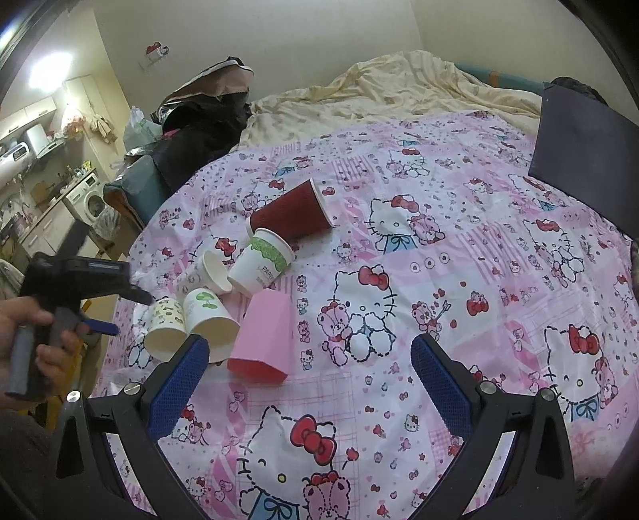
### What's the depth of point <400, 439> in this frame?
About 173 millimeters.

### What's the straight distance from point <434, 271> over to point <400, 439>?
About 211 millimeters.

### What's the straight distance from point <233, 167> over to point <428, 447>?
About 774 millimeters.

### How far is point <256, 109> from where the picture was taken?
About 1264 millimeters.

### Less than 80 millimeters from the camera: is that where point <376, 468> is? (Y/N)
N.

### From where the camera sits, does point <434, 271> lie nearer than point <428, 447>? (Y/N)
N.

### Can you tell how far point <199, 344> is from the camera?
About 105 millimeters.

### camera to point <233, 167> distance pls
About 678 millimeters.

